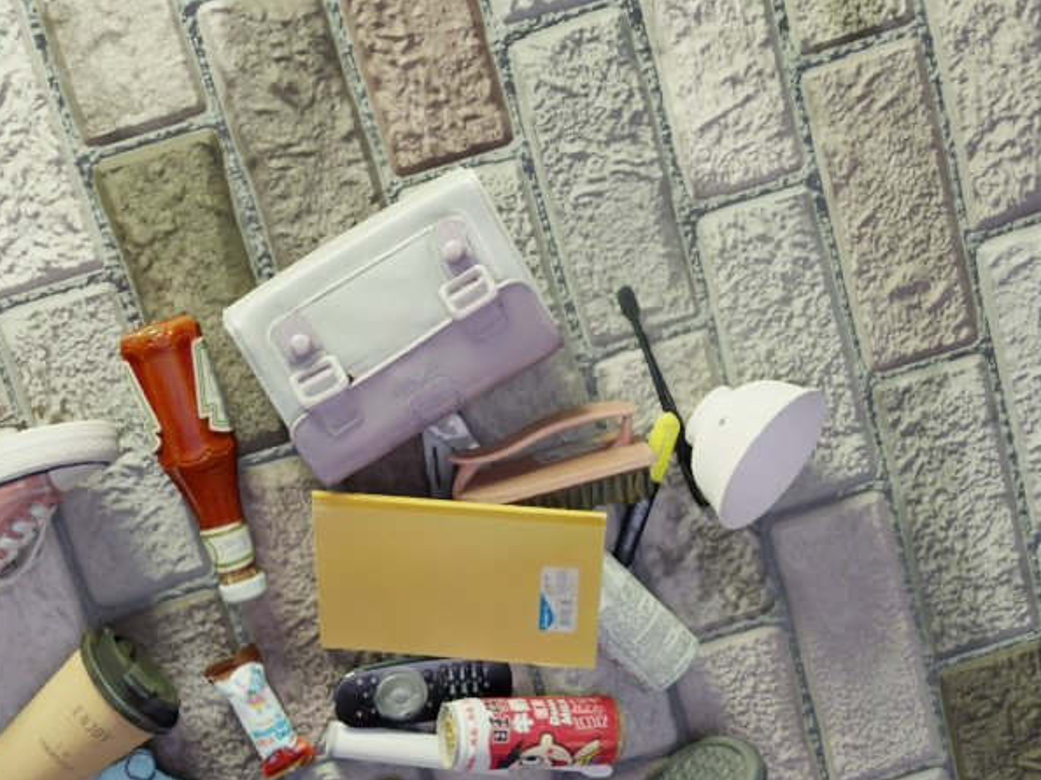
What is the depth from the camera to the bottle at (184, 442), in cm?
114.2
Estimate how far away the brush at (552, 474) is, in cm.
115.7
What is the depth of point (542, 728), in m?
1.175
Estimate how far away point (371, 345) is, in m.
1.053
